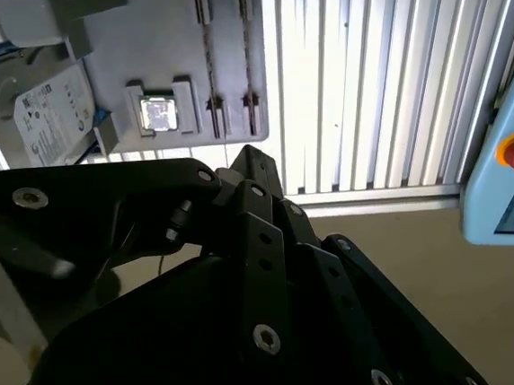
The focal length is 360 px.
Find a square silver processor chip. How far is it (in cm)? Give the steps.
Position in the image: (158, 115)
Edge pixels: (141, 113), (176, 113)
Span in the image = 176 - 141 = 35 px
Actual span ≈ 3.5 cm
Distance from the camera = focal length * actual span / span in the image = 360 * 3.5 / 35 = 36.0 cm
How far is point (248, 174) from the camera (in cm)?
13.9
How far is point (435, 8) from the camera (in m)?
0.313
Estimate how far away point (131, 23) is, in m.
0.317
